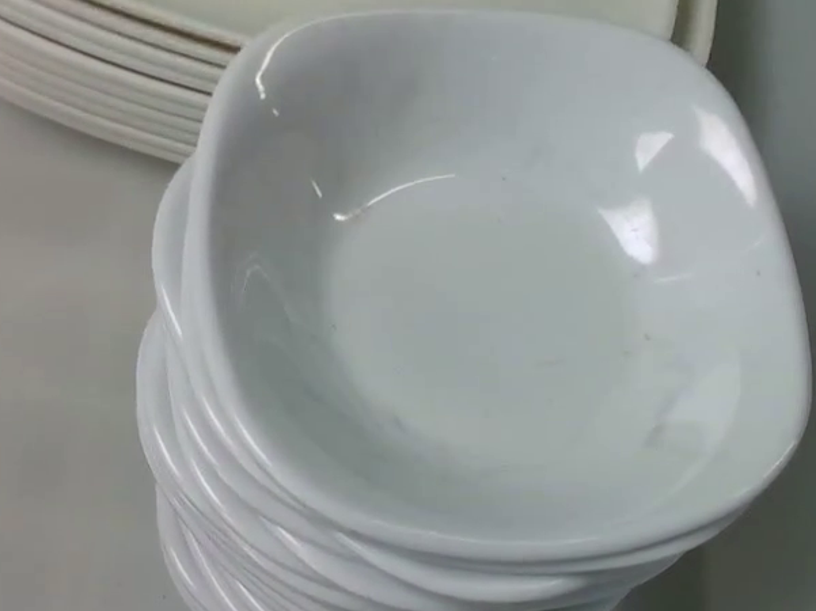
<question>Along the viewing direction, how far away is the small white dish near <539, 408>? (Unit: millimetres) Just the number.</question>
<answer>259</answer>
<question>how wide the small white dish near <539, 408> is? (Unit: millimetres) Just the number.</question>
<answer>127</answer>
